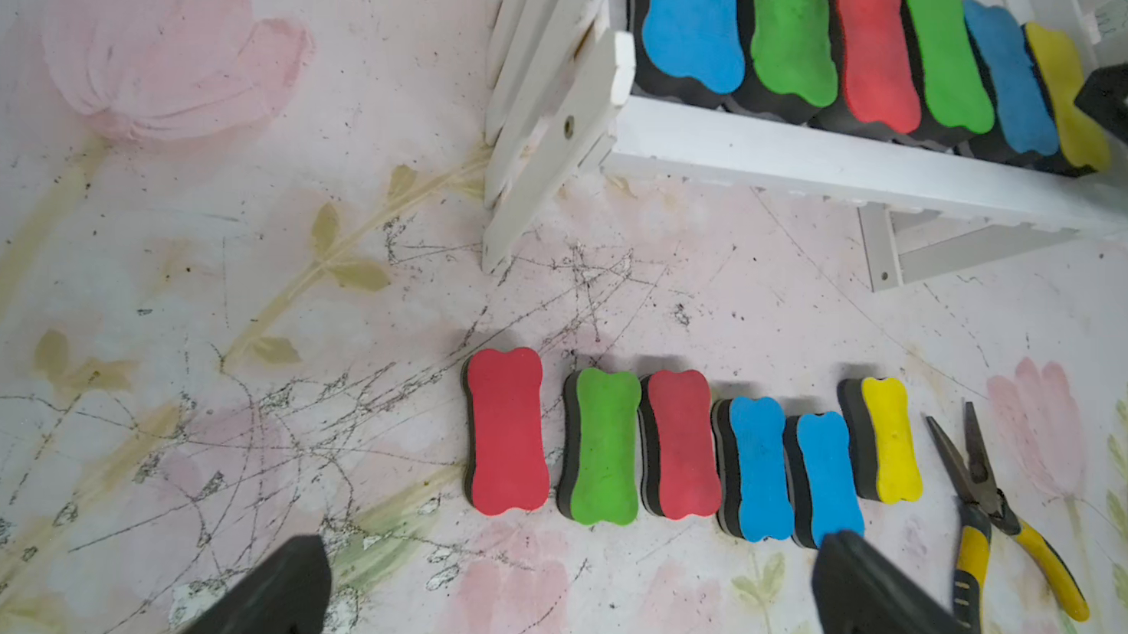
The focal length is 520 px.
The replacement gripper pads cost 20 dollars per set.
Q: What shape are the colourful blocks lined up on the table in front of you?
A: Oblong with pinched-in sides
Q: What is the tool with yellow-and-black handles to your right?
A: A pair of pliers
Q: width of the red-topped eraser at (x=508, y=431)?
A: I'd say 35 millimetres.
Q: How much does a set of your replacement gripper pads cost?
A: 20 dollars
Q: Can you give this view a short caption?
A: Colourful erasers beside a white rack
